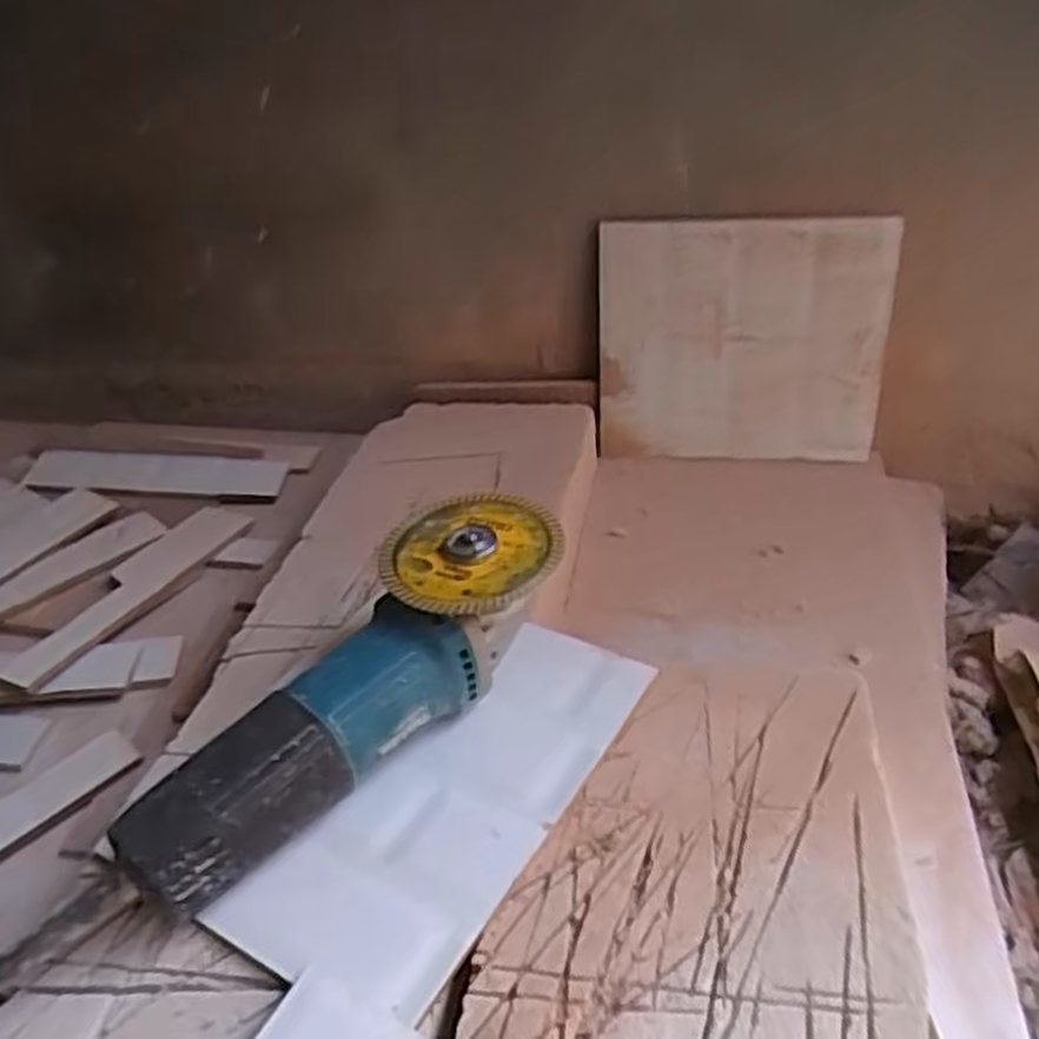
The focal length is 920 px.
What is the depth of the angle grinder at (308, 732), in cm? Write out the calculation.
Edge pixels: (540, 509), (159, 900)
Physical size ≈ 28.3 cm
Apparent size = √((540 - 159)² + (900 - 509)²) = 546 px
Depth = focal length · physical size / apparent size = 920 · 28.3 / 546 = 47.7 cm
